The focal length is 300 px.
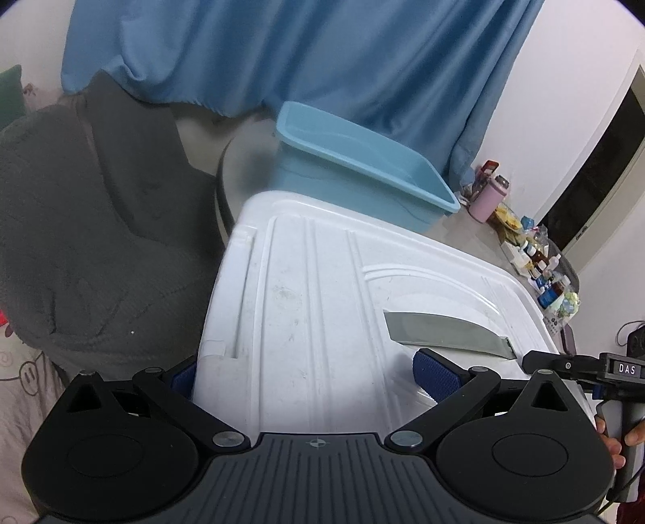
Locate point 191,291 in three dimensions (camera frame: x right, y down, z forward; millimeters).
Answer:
(-323, 32, 722)

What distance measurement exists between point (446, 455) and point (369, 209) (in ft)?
1.43

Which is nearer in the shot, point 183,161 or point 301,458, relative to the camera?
point 301,458

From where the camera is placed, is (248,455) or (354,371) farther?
(354,371)

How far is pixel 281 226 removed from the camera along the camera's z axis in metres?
0.20

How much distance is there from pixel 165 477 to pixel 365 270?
0.17 metres

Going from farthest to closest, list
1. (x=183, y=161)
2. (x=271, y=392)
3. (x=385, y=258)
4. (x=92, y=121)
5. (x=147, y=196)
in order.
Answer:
(x=183, y=161), (x=147, y=196), (x=92, y=121), (x=385, y=258), (x=271, y=392)

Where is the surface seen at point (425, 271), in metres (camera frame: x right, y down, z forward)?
(0.084, -0.006, 0.226)

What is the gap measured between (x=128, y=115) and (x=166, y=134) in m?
0.22

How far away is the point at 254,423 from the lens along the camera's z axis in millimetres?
97

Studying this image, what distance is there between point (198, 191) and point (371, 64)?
28.76 inches

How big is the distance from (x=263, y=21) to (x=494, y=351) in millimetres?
1020

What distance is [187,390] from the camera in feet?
0.33

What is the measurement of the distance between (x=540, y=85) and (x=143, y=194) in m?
1.57

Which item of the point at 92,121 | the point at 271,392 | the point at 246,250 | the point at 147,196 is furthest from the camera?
the point at 147,196

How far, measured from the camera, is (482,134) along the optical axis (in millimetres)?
912

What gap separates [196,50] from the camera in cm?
69.4

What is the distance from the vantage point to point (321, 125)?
1.776ft

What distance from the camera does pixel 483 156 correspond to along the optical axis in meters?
1.08

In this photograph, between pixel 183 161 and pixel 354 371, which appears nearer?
pixel 354 371

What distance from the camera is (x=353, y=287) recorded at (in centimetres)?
17.9

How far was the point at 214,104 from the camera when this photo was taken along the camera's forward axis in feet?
2.86

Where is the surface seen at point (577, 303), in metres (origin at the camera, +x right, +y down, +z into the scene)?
(0.802, 0.076, 0.675)
